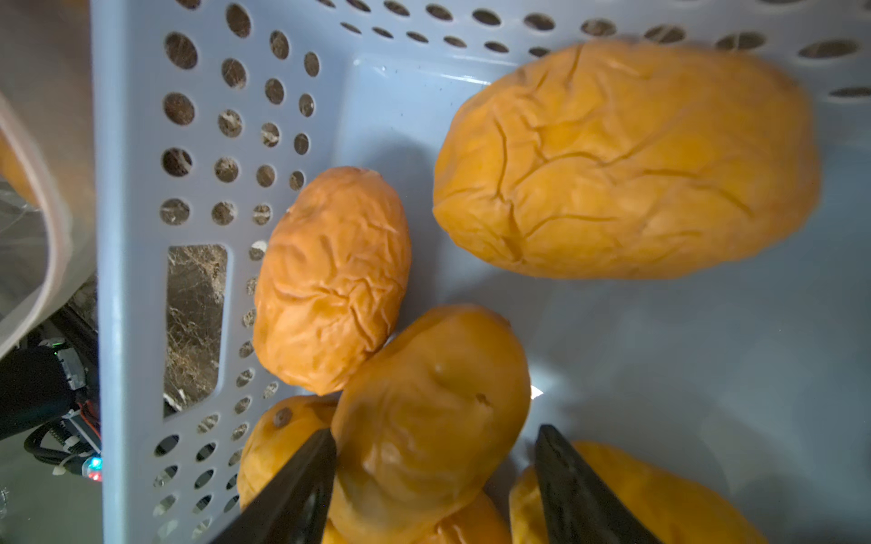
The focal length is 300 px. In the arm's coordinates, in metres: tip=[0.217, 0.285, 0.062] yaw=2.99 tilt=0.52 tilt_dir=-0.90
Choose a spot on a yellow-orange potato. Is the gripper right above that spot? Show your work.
Yellow-orange potato: pixel (433, 405)
Where the gripper would land: (436, 443)
Gap right in the image ≈ 0.003 m
Gap up in the image ≈ 0.017 m
Image right, in the arm's axes = (cos(yaw), sin(yaw)) = (cos(2.99), sin(2.99)) = (-0.989, 0.151)
Image up, in the arm's axes = (-sin(yaw), cos(yaw)) = (-0.151, -0.989)
Move = gap right × image right + gap up × image up = 0.003 × (-0.989, 0.151) + 0.017 × (-0.151, -0.989) = (-0.006, -0.016) m
New position = tip + move = (0.217, 0.285) + (-0.006, -0.016) = (0.211, 0.269) m
Distance to move = √((-0.006)² + (-0.016)²) = 0.017 m
Lined up (within 0.02 m)? 0.017 < 0.02, so yes
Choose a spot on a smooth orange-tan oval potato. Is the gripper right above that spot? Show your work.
Smooth orange-tan oval potato: pixel (337, 261)
Where the gripper would land: (436, 443)
Gap right in the image ≈ -0.036 m
Gap up in the image ≈ 0.052 m
Image right, in the arm's axes = (cos(yaw), sin(yaw)) = (cos(2.99), sin(2.99)) = (-0.989, 0.151)
Image up, in the arm's axes = (-sin(yaw), cos(yaw)) = (-0.151, -0.989)
Move = gap right × image right + gap up × image up = -0.036 × (-0.989, 0.151) + 0.052 × (-0.151, -0.989) = (0.028, -0.057) m
New position = tip + move = (0.217, 0.285) + (0.028, -0.057) = (0.245, 0.228) m
Distance to move = √(0.028² + (-0.057)²) = 0.064 m
Lined up (within 0.02 m)? 0.064 ≥ 0.02, so no
